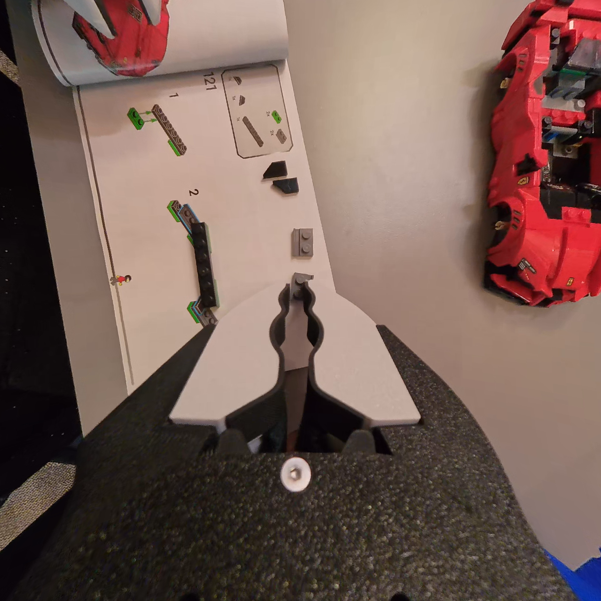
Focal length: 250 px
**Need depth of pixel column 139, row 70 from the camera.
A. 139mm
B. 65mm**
A.

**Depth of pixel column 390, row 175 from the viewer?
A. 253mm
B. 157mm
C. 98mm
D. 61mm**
B.

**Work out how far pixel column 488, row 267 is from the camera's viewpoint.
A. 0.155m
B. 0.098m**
A.

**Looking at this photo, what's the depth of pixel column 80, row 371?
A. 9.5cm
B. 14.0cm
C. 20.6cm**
B.

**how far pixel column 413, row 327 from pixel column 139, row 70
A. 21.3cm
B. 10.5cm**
A.

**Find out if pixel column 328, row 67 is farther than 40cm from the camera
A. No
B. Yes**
A.

